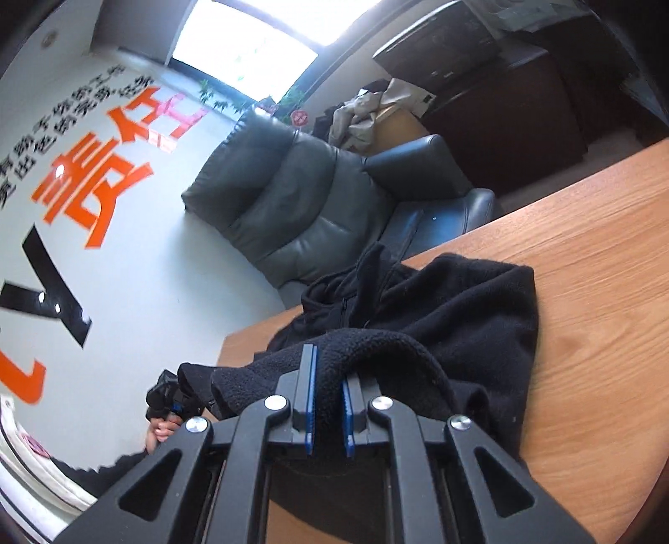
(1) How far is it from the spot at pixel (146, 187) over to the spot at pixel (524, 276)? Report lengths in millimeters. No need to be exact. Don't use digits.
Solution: one thousand three hundred thirty-five millimetres
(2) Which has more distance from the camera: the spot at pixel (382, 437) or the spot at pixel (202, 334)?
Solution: the spot at pixel (202, 334)
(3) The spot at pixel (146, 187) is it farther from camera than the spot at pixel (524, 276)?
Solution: yes
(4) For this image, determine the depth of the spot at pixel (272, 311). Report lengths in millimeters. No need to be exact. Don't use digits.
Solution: one thousand one hundred seventy-eight millimetres
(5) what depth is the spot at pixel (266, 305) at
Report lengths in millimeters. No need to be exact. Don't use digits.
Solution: one thousand one hundred sixty-six millimetres
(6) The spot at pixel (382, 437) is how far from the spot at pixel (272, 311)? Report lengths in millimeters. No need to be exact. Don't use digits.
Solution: one thousand one hundred forty-six millimetres
